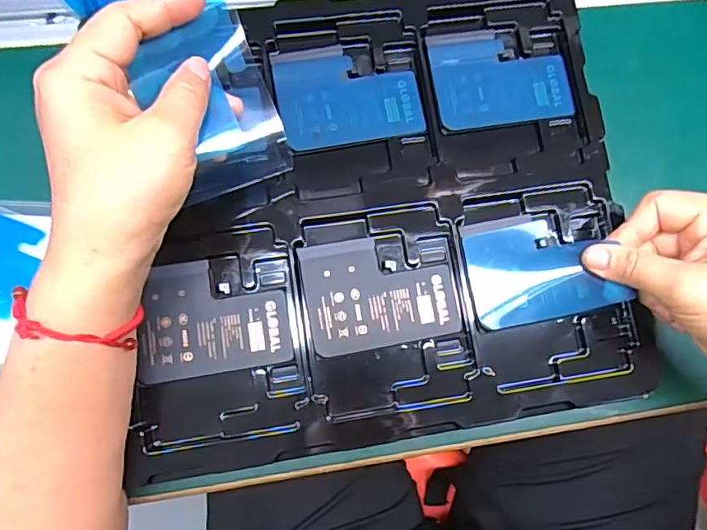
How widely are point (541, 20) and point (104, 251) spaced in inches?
11.96

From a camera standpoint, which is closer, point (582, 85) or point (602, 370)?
point (602, 370)

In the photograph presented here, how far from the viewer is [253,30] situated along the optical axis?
33.3 cm

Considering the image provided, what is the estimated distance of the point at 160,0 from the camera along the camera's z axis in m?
0.242

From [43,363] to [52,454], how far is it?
0.045 m

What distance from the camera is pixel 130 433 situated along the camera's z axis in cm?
28.9

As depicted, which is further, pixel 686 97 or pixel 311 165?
pixel 686 97

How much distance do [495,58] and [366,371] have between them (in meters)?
0.221

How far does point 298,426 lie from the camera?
29.9cm

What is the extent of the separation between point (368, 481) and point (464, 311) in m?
0.247

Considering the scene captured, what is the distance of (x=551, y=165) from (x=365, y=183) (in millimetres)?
120

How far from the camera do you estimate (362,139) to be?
333mm

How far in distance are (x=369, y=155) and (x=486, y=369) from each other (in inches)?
5.93

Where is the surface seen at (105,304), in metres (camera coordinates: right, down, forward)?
(-0.110, 0.018, 0.239)

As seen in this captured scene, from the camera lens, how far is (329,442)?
299mm

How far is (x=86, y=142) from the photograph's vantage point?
0.220m

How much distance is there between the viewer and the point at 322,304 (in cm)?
31.5

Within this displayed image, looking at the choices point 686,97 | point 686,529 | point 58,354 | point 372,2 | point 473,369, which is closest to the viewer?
point 58,354

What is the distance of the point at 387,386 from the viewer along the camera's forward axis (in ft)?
1.019

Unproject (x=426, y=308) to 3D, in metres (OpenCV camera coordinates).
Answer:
(0.044, 0.026, 0.317)

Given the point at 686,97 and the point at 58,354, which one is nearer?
the point at 58,354

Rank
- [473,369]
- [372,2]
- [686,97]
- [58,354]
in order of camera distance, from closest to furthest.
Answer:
1. [58,354]
2. [473,369]
3. [372,2]
4. [686,97]

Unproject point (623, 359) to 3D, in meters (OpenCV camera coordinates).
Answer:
(0.163, 0.057, 0.312)
